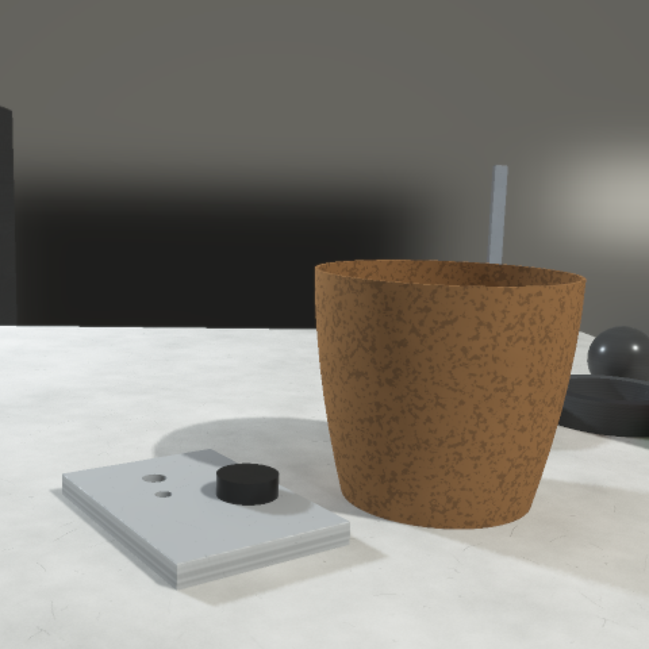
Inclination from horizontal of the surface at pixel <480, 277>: 88°
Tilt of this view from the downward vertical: 81°
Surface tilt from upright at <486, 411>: 9°
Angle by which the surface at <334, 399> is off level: 80°
